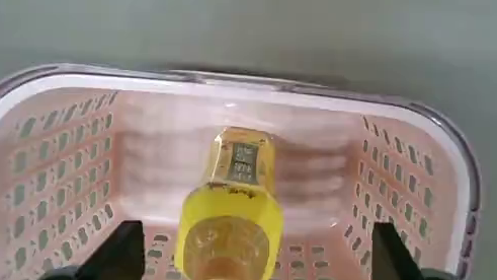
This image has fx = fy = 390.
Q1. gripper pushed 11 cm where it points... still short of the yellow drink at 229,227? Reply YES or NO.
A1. NO.

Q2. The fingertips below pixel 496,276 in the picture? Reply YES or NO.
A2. NO.

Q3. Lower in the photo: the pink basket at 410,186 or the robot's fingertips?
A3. The robot's fingertips.

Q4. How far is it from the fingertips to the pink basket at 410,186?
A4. About 0.167 m.

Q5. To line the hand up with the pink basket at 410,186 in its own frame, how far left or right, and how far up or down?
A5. Right 0.101 m; down 0.029 m.

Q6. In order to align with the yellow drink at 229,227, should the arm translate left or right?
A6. Left.

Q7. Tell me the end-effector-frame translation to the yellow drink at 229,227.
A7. Left 0.021 m; down 0.026 m; forward 0.054 m.

